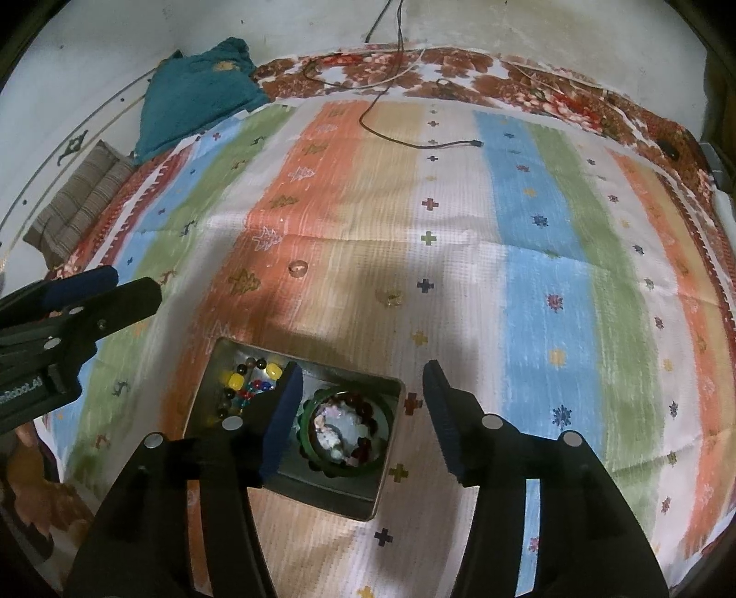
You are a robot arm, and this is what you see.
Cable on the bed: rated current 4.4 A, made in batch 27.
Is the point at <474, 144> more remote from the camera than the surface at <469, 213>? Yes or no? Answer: Yes.
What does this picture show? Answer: A robotic gripper hovers over a bed with a striped, multicoloured cover, where a metal tray holds beaded jewellery and bangles.
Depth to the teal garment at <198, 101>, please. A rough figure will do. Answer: 53 cm.
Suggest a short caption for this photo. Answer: Gripper above a tray of jewellery
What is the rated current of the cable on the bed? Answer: 4.4 A
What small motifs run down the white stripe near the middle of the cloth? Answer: Small plus-shaped crosses in various colours run down it.
